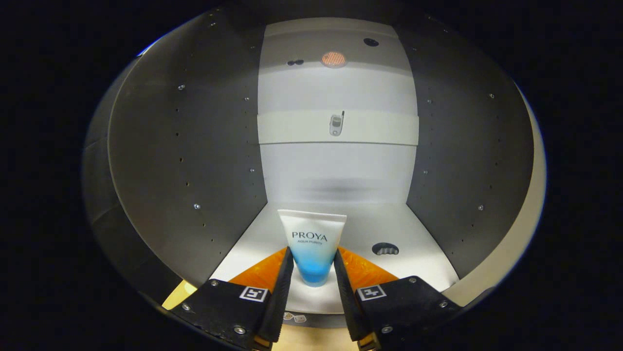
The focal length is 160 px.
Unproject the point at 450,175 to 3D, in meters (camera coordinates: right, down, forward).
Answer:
(0.230, -0.013, 0.201)

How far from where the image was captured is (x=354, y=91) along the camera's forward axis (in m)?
0.278

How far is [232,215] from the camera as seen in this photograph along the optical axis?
0.865 feet

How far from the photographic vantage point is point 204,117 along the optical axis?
0.562ft

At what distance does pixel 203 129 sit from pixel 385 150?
354 mm

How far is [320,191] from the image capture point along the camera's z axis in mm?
392

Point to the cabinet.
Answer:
(185, 161)

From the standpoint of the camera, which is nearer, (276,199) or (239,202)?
(239,202)

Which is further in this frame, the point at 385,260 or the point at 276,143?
the point at 276,143

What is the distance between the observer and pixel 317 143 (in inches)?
13.34

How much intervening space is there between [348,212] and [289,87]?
0.348 m

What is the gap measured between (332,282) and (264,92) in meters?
0.432

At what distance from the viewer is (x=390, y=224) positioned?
306mm

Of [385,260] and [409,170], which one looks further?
[409,170]

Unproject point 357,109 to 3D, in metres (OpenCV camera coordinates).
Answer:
(0.088, -0.173, 0.296)

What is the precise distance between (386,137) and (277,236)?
32.8cm

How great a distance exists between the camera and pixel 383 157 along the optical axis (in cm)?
33.8

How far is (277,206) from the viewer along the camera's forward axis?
0.393m
